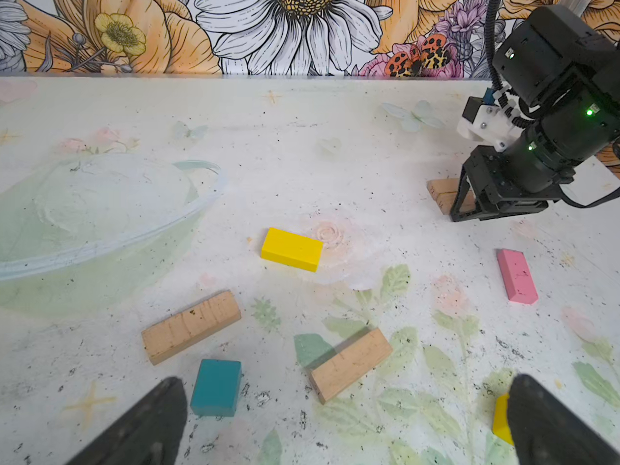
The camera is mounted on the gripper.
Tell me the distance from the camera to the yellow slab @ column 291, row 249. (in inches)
14.1 inches
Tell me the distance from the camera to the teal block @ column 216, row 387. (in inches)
10.4 inches
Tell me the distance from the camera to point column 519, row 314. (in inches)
14.0 inches
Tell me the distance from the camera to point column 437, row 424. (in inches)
11.3 inches
